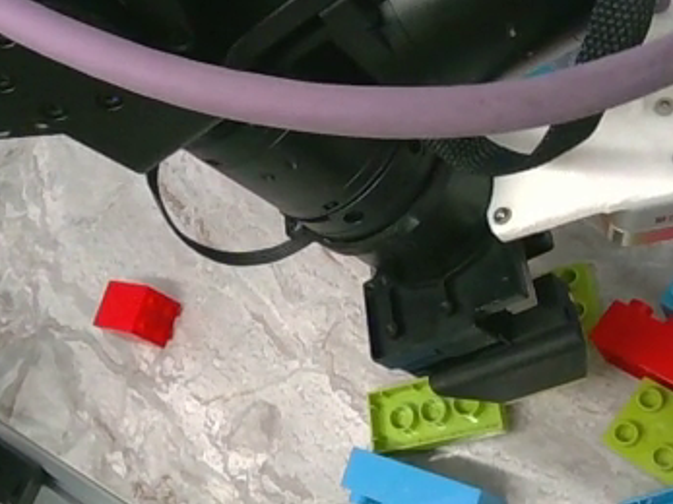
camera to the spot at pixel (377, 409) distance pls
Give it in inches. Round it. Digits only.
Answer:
15
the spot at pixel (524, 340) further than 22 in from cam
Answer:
No.
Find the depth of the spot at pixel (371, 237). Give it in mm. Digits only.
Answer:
241
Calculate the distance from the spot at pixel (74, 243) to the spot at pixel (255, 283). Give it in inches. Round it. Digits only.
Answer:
8
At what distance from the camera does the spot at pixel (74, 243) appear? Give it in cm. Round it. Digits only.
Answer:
57
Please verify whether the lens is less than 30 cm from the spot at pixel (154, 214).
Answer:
No.
